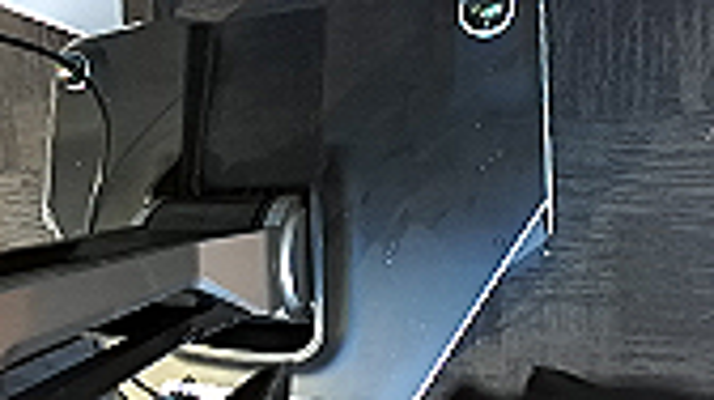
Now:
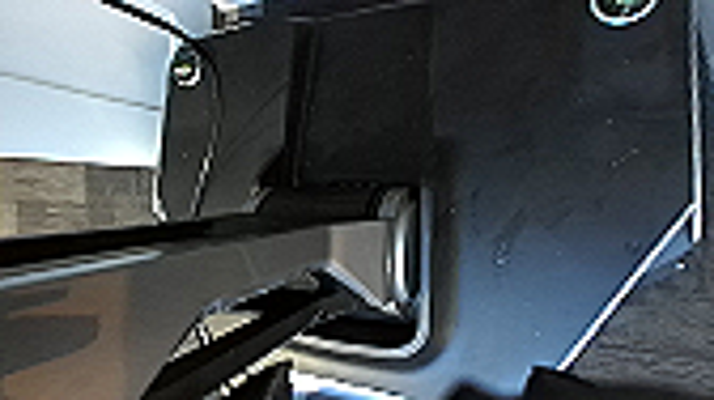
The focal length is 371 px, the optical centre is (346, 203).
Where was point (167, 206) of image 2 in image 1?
[60, 219]
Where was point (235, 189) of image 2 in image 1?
[130, 199]
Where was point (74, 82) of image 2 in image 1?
out of view
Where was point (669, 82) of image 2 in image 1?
[525, 91]
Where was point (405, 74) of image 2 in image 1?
[301, 79]
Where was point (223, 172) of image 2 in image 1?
[117, 181]
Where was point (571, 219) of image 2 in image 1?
[448, 217]
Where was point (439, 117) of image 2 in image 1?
[330, 122]
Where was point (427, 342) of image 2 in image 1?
[324, 343]
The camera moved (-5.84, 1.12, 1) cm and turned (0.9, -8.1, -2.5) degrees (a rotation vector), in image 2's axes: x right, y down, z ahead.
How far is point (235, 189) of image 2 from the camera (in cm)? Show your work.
In image 1: (130, 199)
Lens distortion: small
Corrected for the turn = (130, 199) rotated by (-0.9, 8.1, 2.5) degrees = (196, 197)
Parallax in x = 196 - 235 = -39 px
Pixels from centre = 196 - 346 = -150 px
Depth = (focal length * move right - pixels from centre * move ahead) / parallax = (371 * (-5.84) - (-150) * 1) / (-39) = (-2166.64 - (-150)) / (-39) = -2016.64 / (-39) = 51.7 cm
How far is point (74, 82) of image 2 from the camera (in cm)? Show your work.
In image 1: out of view, so can't triangulate
Depth ≈ 99.2 cm
